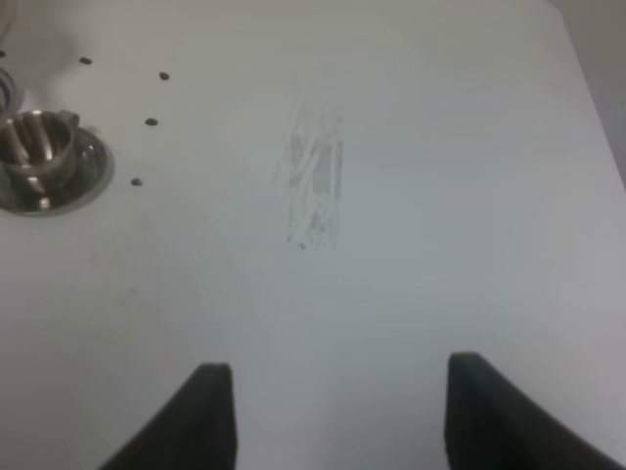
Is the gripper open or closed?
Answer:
The gripper is open.
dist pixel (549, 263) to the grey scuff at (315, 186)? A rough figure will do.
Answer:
0.12 meters.
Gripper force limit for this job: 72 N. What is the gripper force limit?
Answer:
The gripper force limit is 72 N.
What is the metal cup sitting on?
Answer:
A round metal saucer.
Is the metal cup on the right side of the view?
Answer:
No, the metal cup is on the left side.
